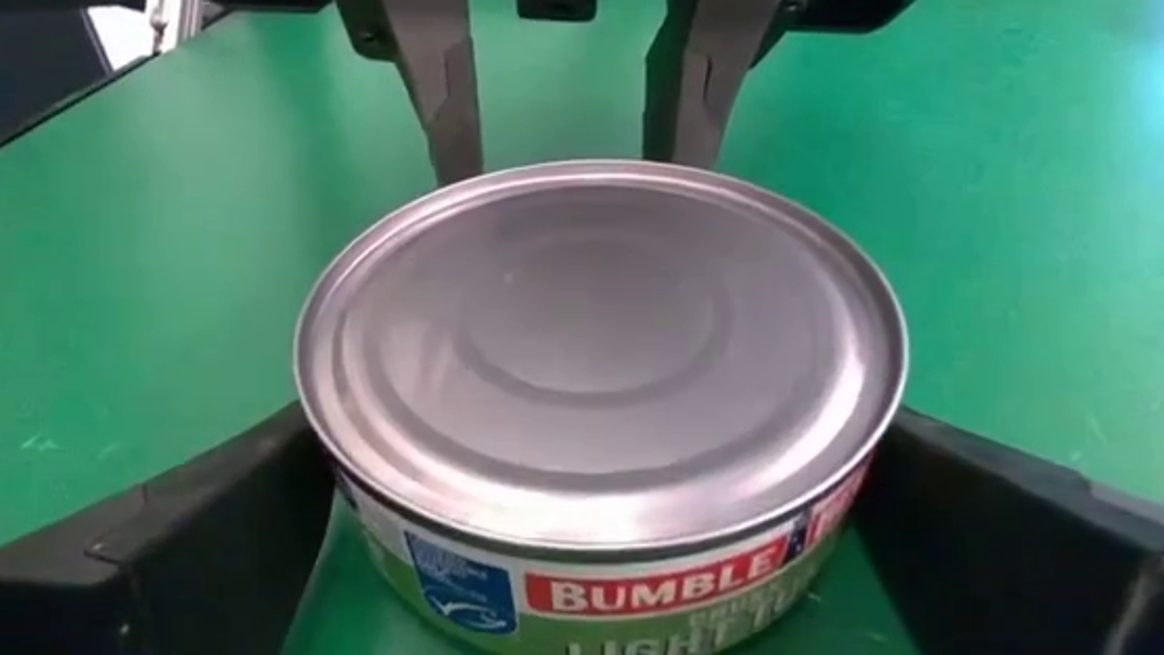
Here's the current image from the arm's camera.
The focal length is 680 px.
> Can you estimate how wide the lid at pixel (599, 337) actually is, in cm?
It's about 8.0 cm across.
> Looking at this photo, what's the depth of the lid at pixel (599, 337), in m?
That's 0.091 m.
